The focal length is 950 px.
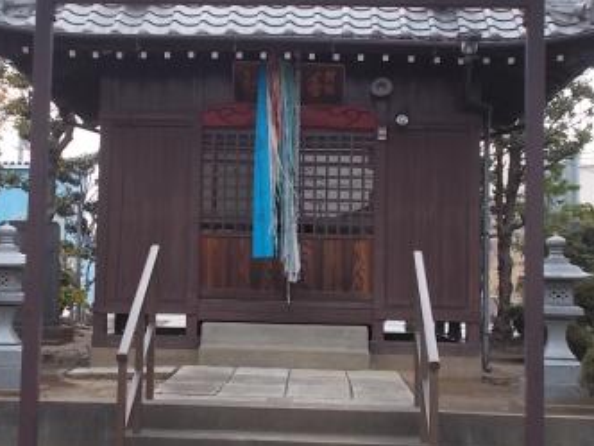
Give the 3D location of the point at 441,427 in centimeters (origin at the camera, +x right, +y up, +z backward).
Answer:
(104, -148, -706)

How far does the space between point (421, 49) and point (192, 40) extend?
238 centimetres

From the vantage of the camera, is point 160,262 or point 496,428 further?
point 160,262

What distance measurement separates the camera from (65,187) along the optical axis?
1857 centimetres

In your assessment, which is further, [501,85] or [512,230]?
[512,230]

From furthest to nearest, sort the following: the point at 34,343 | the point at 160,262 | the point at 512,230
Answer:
the point at 512,230 → the point at 160,262 → the point at 34,343

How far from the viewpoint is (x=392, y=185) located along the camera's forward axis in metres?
10.5

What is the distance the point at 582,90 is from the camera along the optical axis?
16.5 metres

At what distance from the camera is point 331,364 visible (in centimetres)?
992

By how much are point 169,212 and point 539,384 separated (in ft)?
17.0

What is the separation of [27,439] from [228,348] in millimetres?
3768

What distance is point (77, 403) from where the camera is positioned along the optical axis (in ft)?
23.5

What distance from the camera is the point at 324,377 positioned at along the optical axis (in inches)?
358

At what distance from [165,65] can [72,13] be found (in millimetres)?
1167

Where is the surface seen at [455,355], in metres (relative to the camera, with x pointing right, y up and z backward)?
(1.71, -1.43, -10.48)

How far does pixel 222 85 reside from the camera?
1054cm

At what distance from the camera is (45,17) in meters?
6.48

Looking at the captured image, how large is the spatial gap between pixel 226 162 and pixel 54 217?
7088mm

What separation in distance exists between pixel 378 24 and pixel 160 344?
4.21 metres

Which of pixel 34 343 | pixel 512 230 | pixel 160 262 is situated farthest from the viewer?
pixel 512 230

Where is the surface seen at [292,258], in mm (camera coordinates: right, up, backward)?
(-52, -372, -9978)

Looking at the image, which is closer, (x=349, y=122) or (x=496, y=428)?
(x=496, y=428)

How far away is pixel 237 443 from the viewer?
6743 mm
